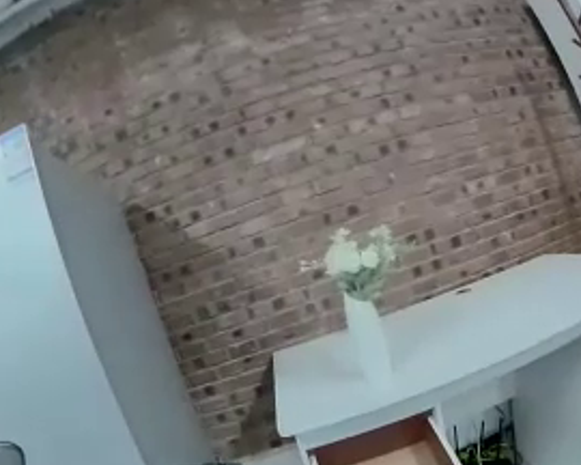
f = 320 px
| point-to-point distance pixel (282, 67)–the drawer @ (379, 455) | 51 inches |
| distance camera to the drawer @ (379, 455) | 26 inches |
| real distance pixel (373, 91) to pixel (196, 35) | 28 inches |
